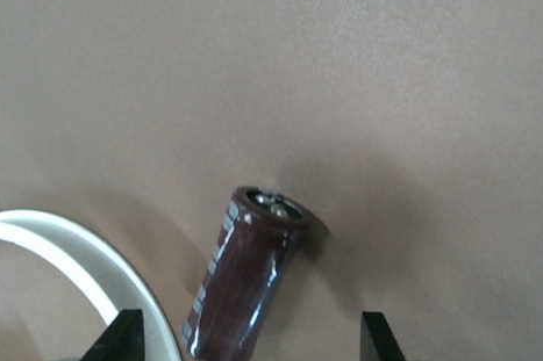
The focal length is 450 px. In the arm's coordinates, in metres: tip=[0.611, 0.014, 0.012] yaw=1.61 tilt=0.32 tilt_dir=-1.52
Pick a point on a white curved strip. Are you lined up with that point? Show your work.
White curved strip: at (124, 283)
Going straight down, the gripper lands at: (251, 342)
Error right in the image ≈ -0.062 m
Error up in the image ≈ 0.012 m
Image right, in the arm's axes = (cos(yaw), sin(yaw)) = (cos(1.61), sin(1.61)) = (-0.039, 0.999)
Image up, in the arm's axes = (-sin(yaw), cos(yaw)) = (-0.999, -0.039)
Move = error right × image right + error up × image up = -0.062 × (-0.039, 0.999) + 0.012 × (-0.999, -0.039) = (-0.010, -0.062) m
New position = tip + move = (0.611, 0.014) + (-0.010, -0.062) = (0.601, -0.048) m
Distance to move = √((-0.010)² + (-0.062)²) = 0.063 m
Lined up (within 0.02 m)? 0.063 ≥ 0.02, so no
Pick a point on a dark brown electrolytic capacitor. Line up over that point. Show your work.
Dark brown electrolytic capacitor: at (247, 278)
Going straight down, the gripper lands at: (251, 342)
Error right in the image ≈ 0.003 m
Error up in the image ≈ 0.028 m
Image right, in the arm's axes = (cos(yaw), sin(yaw)) = (cos(1.61), sin(1.61)) = (-0.039, 0.999)
Image up, in the arm's axes = (-sin(yaw), cos(yaw)) = (-0.999, -0.039)
Move = error right × image right + error up × image up = 0.003 × (-0.039, 0.999) + 0.028 × (-0.999, -0.039) = (-0.028, 0.002) m
New position = tip + move = (0.611, 0.014) + (-0.028, 0.002) = (0.583, 0.016) m
Distance to move = √((-0.028)² + 0.002²) = 0.028 m
Lined up to begin with (within 0.02 m)? 0.028 ≥ 0.02, so no
